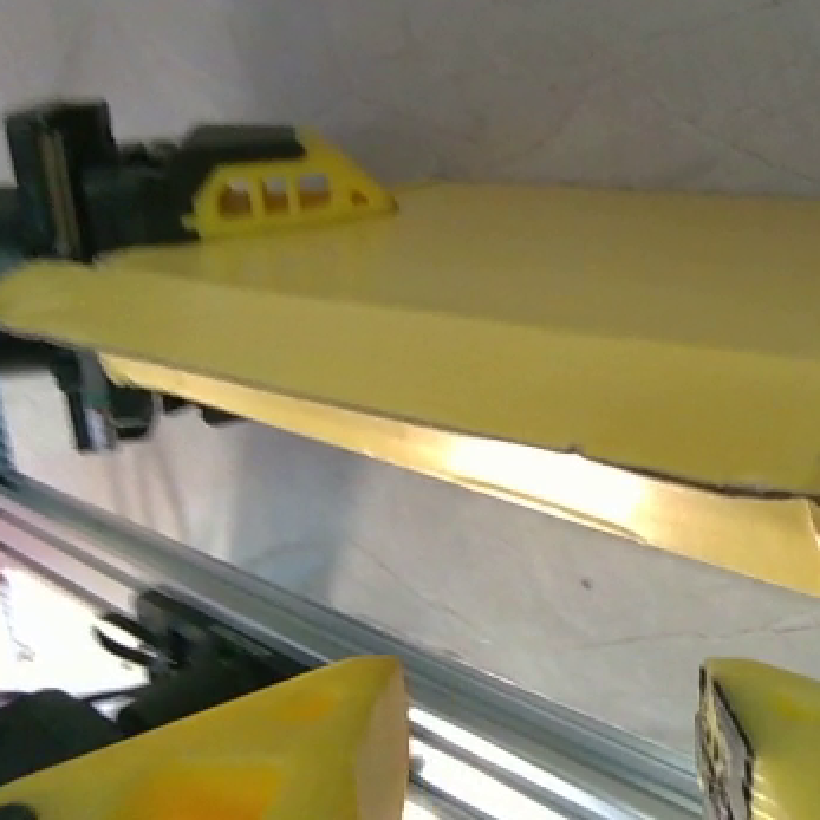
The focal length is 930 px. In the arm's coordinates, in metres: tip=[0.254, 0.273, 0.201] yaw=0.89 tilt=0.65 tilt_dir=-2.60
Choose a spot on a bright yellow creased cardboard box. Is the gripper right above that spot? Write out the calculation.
Bright yellow creased cardboard box: pixel (731, 381)
Where the gripper would land: (747, 534)
Gap right in the image ~ -0.003 m
Gap up in the image ~ 0.022 m
Image right, in the arm's axes = (cos(yaw), sin(yaw)) = (cos(0.89), sin(0.89)) = (0.629, 0.777)
Image up, in the arm's axes = (-sin(yaw), cos(yaw)) = (-0.777, 0.629)
Move = gap right * image right + gap up * image up = -0.003 * (0.629, 0.777) + 0.022 * (-0.777, 0.629) = (-0.019, 0.012) m
Goal = tip + move = (0.254, 0.273) + (-0.019, 0.012) = (0.235, 0.285) m
Distance to move = sqrt((-0.019)**2 + 0.012**2) = 0.022 m
Lined up (within 0.02 m)? 0.022 >= 0.02, so no
